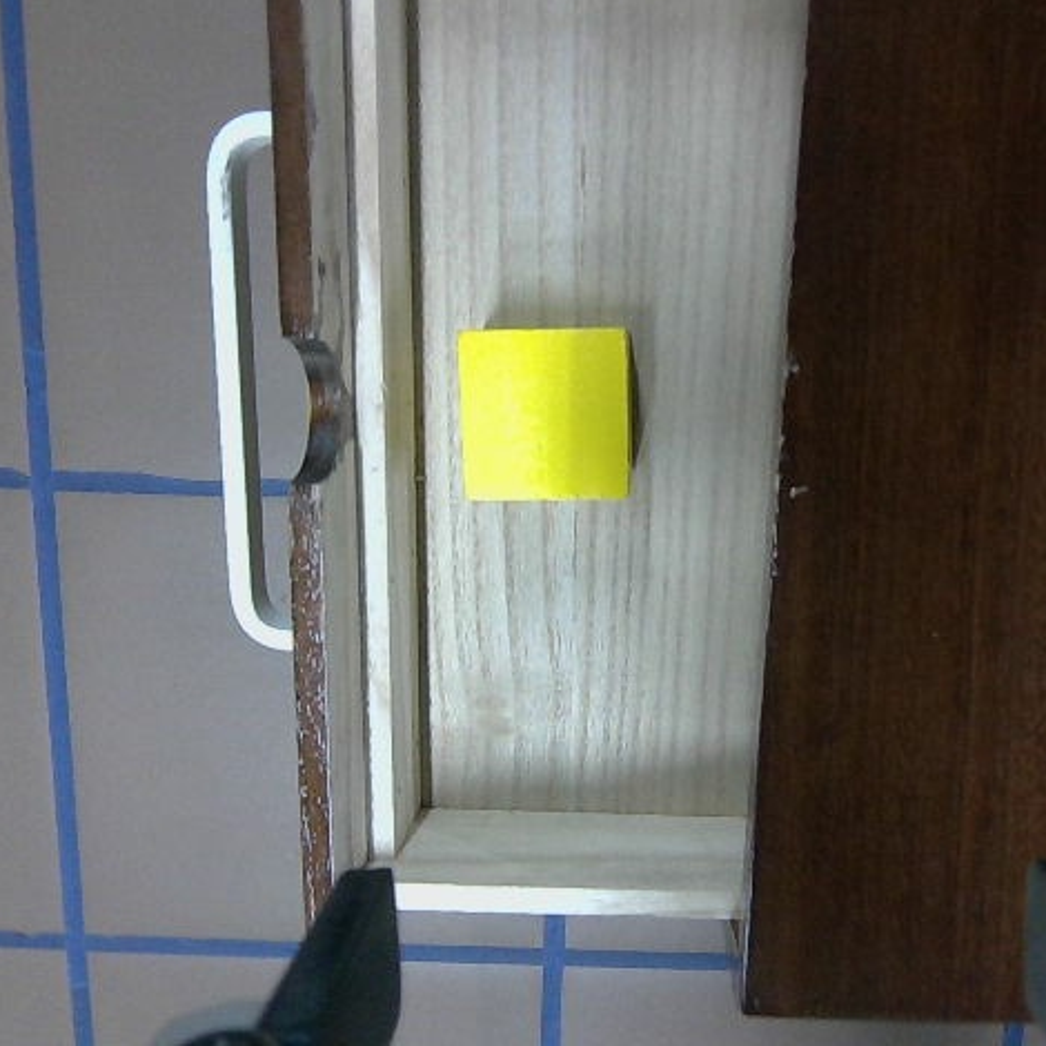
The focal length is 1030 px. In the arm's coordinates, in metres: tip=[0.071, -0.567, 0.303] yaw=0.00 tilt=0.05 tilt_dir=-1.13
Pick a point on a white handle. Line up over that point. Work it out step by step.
White handle: pixel (245, 134)
Where the gripper would land: (651, 590)
Gap right in the image ≈ -0.117 m
Gap up in the image ≈ 0.146 m
Image right, in the arm's axes = (cos(yaw), sin(yaw)) = (cos(0.00), sin(0.00)) = (1.000, 0.000)
Image up, in the arm's axes = (-sin(yaw), cos(yaw)) = (0.000, 1.000)
Move = gap right · image right + gap up · image up = -0.117 · (1.000, 0.000) + 0.146 · (0.000, 1.000) = (-0.117, 0.146) m
Target = tip + move = (0.071, -0.567) + (-0.117, 0.146) = (-0.046, -0.421) m
Length of the move = √((-0.117)² + 0.146²) = 0.187 m
Lined up before the move (within 0.02 m)? 0.187 ≥ 0.02, so no
